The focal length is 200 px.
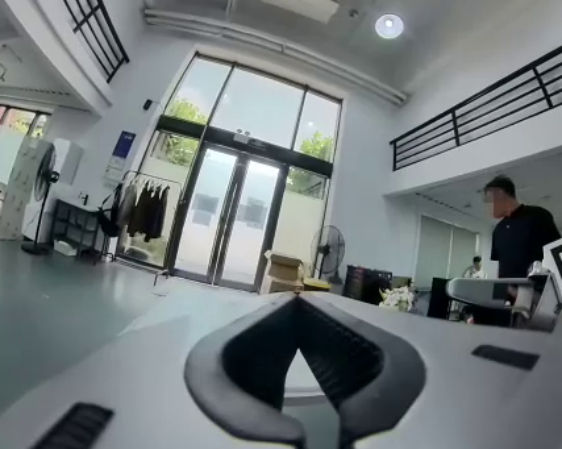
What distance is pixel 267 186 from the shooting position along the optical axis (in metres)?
3.627

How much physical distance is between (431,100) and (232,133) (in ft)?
13.351

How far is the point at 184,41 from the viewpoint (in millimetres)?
2983

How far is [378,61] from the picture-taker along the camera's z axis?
142.44 inches

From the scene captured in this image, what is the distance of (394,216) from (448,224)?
2226 mm

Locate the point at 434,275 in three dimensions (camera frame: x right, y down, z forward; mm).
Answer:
(3846, 1417, 4231)

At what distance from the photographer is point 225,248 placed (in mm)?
3424

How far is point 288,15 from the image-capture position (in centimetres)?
299.0

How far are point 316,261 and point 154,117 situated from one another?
3.981 metres

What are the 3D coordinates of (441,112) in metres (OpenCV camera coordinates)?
(2.967, -1.998, 2.652)

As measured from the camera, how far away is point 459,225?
181.52 inches

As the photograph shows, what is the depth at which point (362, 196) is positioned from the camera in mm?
3715

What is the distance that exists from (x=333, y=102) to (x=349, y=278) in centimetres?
387.0

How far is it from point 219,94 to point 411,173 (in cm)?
409.2

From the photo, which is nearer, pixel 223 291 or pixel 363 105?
pixel 223 291

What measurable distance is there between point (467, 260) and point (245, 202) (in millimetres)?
6644

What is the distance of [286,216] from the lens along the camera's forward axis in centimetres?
367.6

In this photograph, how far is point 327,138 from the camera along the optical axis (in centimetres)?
394.5

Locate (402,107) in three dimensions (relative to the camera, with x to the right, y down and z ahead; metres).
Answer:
(2.886, -2.745, 3.743)

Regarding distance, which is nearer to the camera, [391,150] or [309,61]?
[309,61]
